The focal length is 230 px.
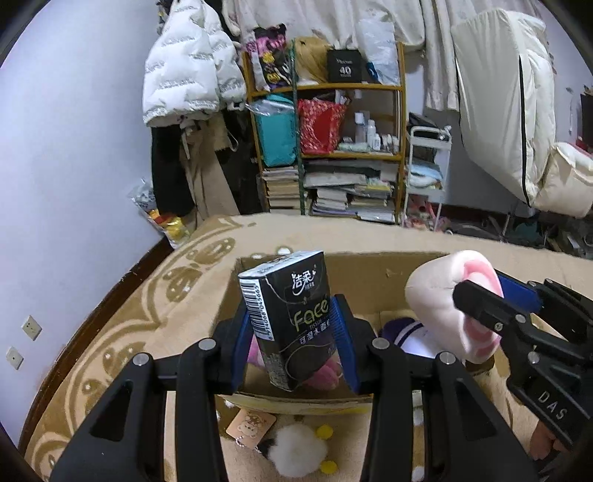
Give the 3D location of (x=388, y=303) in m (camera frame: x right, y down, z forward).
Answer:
(0.127, 0.082, 0.277)

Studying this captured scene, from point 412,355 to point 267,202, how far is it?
3.777 ft

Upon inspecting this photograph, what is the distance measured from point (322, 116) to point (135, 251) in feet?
3.763

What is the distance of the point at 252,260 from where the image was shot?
24.5 centimetres

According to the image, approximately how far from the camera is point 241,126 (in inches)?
42.87

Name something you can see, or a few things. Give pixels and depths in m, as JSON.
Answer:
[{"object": "black tissue pack", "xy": [291, 314], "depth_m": 0.101}, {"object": "open cardboard box", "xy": [371, 274], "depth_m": 0.246}, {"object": "small card", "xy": [252, 426], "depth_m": 0.187}, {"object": "cluttered shelf", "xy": [334, 148], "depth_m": 0.979}, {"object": "beige patterned rug", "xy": [148, 297], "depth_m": 0.372}]

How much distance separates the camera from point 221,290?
1.158ft

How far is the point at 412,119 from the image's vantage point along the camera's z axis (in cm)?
77.9

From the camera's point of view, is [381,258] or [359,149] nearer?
[381,258]

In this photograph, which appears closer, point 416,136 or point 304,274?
point 304,274

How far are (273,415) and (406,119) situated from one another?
1.040m

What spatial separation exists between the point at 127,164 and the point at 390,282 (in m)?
1.222

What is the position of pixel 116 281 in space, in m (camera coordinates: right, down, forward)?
(-0.912, 0.202, 0.908)

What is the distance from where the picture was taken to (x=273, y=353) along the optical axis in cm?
9.7

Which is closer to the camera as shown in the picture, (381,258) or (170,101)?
(381,258)

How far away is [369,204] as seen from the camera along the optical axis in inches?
43.25

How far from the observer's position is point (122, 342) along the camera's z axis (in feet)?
0.929

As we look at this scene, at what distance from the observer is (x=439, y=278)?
0.116 metres
